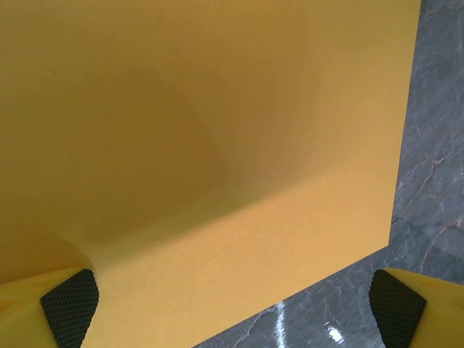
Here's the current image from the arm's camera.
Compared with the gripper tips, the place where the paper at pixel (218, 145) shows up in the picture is higher.
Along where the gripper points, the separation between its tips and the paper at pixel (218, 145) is 28 mm.
